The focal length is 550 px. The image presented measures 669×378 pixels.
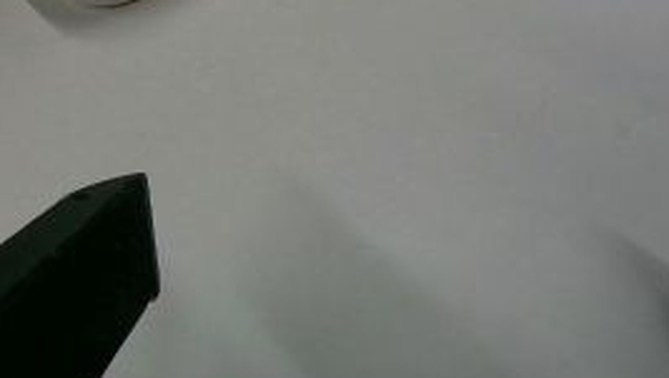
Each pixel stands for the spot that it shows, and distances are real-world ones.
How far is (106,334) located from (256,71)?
93 mm

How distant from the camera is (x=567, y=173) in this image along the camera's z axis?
0.12 meters

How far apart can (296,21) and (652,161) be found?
10.3cm

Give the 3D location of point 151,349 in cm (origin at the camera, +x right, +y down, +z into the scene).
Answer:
(-3.8, 3.3, 11.8)

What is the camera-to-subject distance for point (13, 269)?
0.209ft

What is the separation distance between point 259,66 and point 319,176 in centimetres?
4.3

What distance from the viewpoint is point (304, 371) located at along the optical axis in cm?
10.8

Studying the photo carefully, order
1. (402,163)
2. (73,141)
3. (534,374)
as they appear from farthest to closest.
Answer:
(73,141) → (402,163) → (534,374)

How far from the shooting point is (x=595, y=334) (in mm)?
100

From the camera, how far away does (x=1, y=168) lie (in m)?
0.16

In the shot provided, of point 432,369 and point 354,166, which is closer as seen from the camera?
point 432,369

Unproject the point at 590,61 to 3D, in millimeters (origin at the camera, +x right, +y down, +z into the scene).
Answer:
(64, -32, 131)

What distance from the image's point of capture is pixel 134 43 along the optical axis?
172 millimetres

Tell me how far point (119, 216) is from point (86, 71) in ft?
0.35

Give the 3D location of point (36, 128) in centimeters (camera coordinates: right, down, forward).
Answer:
(-8.6, -1.8, 16.1)

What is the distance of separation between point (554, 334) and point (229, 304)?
0.07m

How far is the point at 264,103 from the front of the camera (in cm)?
14.7

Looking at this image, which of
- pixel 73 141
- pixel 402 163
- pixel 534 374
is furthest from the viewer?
pixel 73 141

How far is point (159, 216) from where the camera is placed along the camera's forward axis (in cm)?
13.5

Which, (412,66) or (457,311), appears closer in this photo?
(457,311)

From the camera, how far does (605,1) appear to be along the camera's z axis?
0.459 ft
